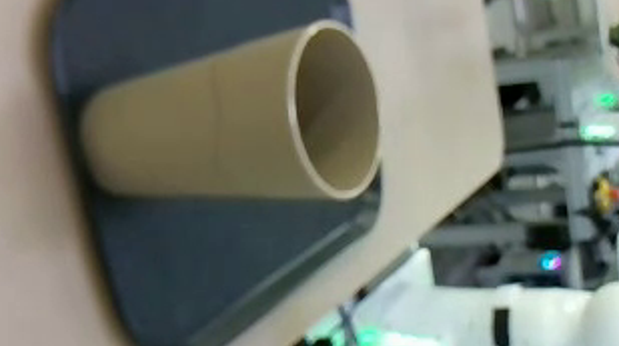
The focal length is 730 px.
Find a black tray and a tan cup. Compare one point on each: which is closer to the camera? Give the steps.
Black tray: at (197, 271), depth ≈ 48.0 cm
Tan cup: at (269, 117), depth ≈ 31.6 cm
Depths: 31.6 < 48.0
Closer to the camera: tan cup
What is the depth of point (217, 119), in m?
0.332
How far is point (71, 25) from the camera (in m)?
0.383
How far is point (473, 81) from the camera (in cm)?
95.7
